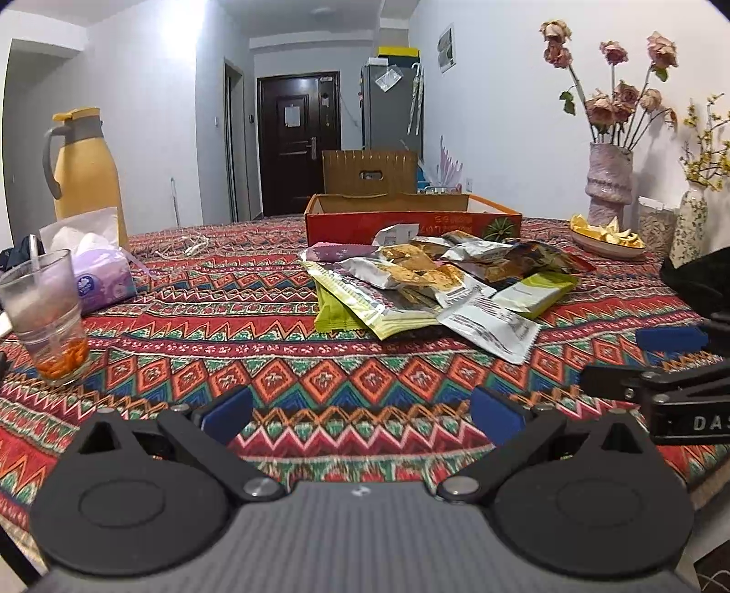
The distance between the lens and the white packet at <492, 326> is 27.0 cm.
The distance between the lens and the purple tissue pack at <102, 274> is 33.3 cm.
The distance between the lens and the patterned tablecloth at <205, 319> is 32.3 cm.
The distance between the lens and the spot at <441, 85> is 218.1 cm.
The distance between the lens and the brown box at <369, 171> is 130.9 cm.
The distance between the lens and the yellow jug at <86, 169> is 39.4 cm.
